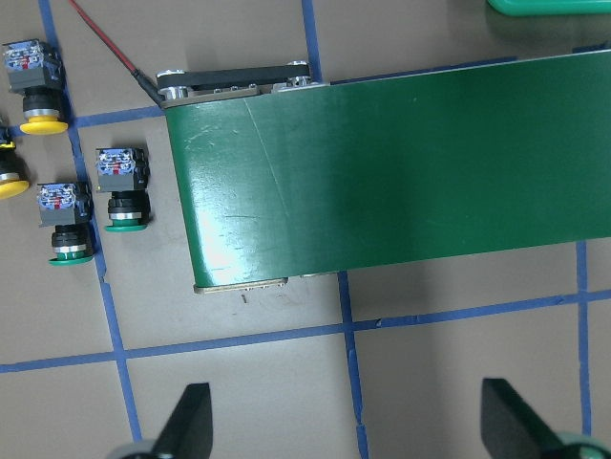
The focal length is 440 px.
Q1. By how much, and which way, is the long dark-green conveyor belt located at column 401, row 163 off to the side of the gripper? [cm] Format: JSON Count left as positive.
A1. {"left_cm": -6.1}

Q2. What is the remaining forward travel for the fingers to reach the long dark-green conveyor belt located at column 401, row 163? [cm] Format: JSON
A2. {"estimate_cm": 20.8}

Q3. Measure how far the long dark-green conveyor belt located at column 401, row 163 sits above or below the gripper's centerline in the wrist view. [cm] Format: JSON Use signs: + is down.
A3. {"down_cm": -8.9}

